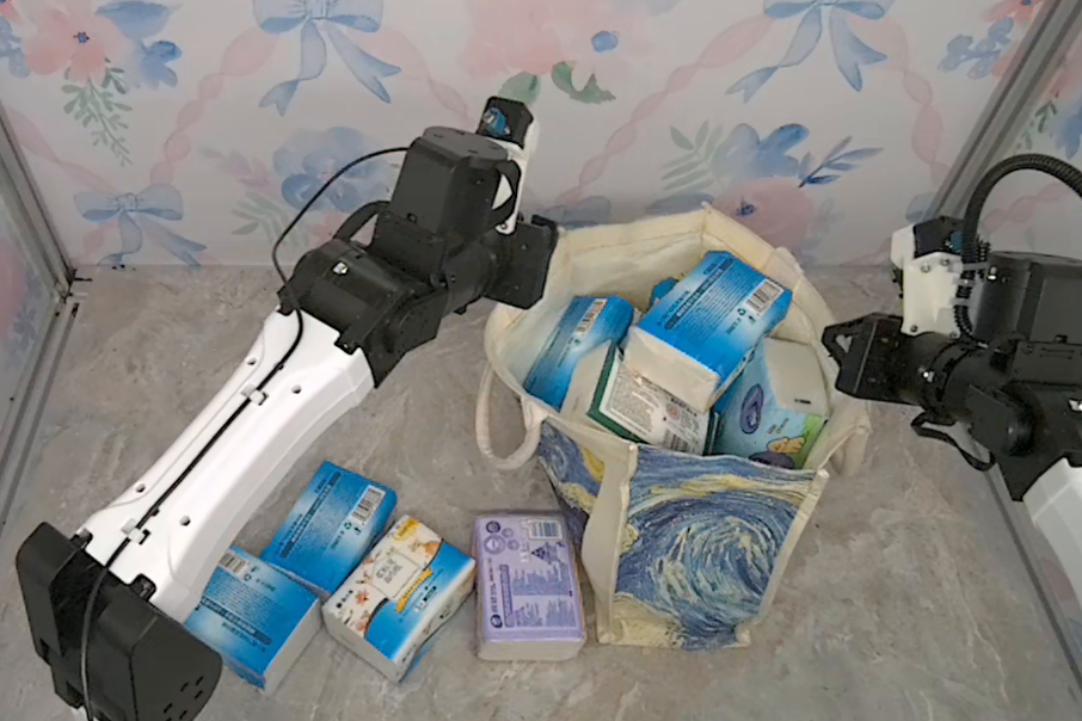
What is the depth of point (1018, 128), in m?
1.055
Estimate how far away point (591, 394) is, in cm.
81.4
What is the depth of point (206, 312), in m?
1.194
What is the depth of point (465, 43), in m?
1.016
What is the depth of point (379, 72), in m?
1.044
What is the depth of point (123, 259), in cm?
127.0
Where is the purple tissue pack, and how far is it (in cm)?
(526, 552), 91.1 cm
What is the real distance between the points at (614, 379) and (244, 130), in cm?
57.7
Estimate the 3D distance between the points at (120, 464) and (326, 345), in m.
0.621
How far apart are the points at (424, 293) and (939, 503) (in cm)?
77.3
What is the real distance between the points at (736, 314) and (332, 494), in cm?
44.1
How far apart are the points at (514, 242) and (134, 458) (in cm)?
59.4
